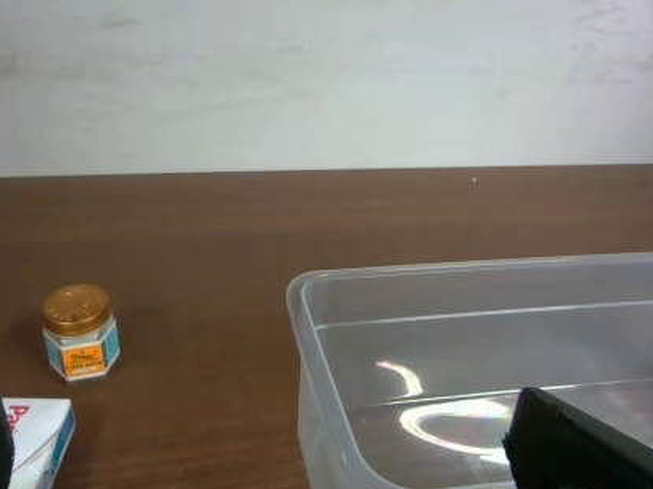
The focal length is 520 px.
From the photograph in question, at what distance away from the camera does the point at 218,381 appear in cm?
32.5

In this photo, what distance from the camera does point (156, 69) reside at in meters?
0.540

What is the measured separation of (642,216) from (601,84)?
19.1 cm

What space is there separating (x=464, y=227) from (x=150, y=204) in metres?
0.327

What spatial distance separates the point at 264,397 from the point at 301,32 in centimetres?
40.9

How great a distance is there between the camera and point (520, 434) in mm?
98

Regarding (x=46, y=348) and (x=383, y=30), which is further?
(x=383, y=30)

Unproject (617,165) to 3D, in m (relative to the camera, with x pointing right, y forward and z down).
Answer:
(0.398, 0.758, -0.109)

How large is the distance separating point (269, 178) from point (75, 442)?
39.5 cm

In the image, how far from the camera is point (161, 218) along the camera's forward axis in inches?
19.72

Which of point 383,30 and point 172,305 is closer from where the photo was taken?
point 172,305

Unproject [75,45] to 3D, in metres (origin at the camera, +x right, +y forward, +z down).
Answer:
(-0.261, 0.505, -0.208)

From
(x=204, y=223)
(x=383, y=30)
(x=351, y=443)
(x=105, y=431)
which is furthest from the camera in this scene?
(x=383, y=30)

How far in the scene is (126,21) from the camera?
508mm

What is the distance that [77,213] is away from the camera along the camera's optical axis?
49.3 cm

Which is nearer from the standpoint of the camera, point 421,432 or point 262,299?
point 421,432

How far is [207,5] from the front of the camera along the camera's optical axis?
52.4cm

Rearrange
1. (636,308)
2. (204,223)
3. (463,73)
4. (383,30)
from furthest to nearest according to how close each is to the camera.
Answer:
1. (463,73)
2. (383,30)
3. (204,223)
4. (636,308)

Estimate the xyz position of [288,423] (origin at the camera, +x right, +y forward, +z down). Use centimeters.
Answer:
(-2.3, 30.5, 10.5)

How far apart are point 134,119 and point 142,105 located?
0.062ft

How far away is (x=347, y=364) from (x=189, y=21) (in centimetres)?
41.0

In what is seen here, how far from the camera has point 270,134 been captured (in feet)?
2.002

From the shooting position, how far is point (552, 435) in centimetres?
8.7
